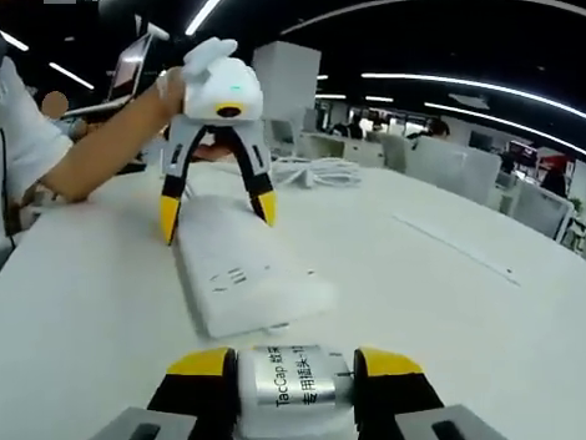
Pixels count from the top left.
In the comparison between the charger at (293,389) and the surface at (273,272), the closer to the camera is the charger at (293,389).
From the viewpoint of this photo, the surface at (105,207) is 32.5 cm away.
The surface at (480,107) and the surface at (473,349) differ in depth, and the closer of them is the surface at (473,349).
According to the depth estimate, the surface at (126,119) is 29.4 cm from the camera.
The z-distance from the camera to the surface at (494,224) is 52.5 cm.
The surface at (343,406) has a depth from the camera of 8.2 cm.
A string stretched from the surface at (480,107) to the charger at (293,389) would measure 553.7 cm.
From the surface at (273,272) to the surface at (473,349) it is 16.5 cm.
